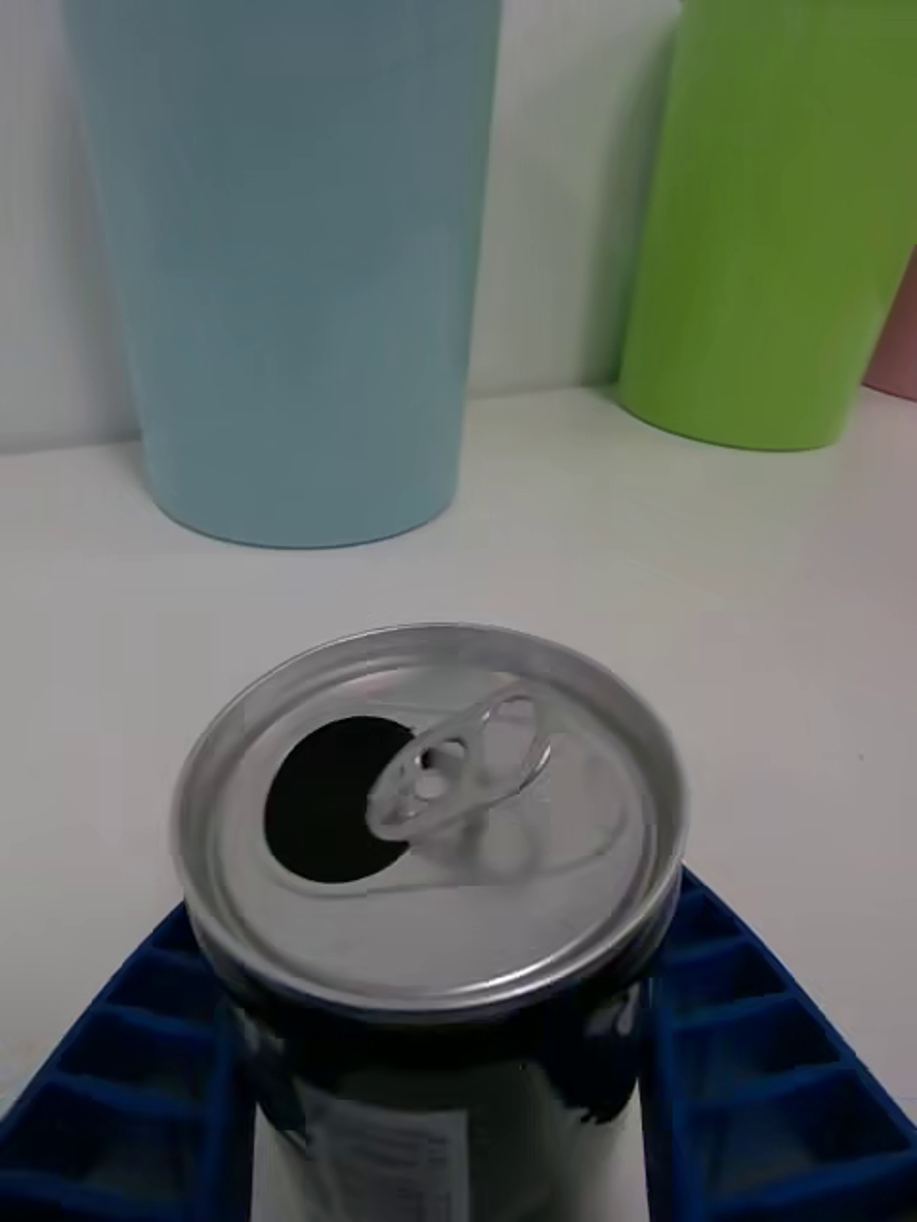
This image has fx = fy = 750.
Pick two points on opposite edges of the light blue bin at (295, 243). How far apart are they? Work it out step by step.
Actual span: about 13.8 cm
Edge pixels: (113, 273), (474, 273)
Apparent span = 474 - 113 = 361 px
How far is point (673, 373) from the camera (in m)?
0.454
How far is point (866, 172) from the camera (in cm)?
37.2
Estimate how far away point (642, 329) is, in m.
0.471
